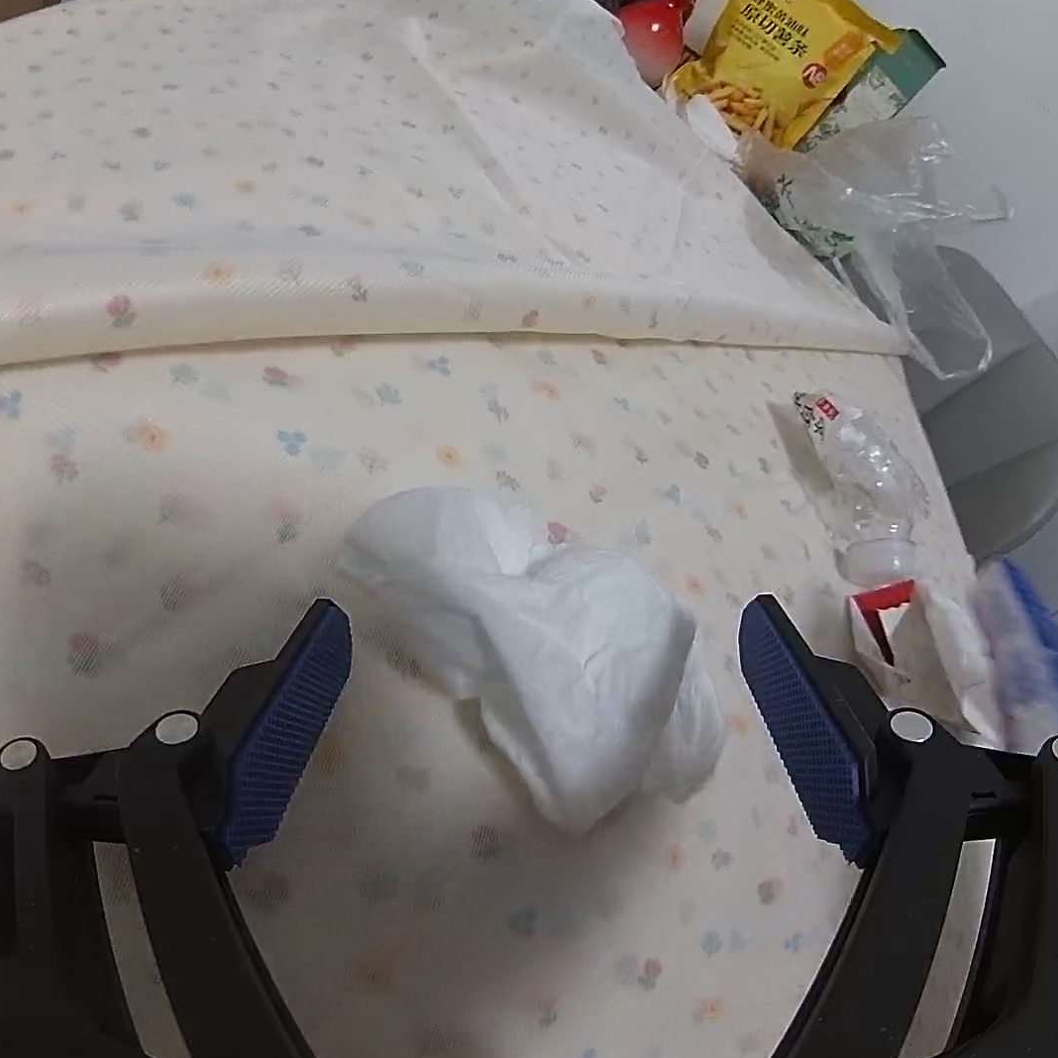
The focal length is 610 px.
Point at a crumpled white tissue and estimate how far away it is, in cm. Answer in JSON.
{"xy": [563, 655], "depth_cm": 11.5}
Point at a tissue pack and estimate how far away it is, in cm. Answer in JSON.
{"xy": [1027, 634], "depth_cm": 11.8}
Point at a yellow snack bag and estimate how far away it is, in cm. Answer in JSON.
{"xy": [791, 49], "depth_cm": 59.6}
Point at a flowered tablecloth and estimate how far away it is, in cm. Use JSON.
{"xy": [145, 427], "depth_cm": 12.1}
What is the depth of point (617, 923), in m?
0.108
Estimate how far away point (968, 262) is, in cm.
72.9
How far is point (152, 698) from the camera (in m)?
0.091
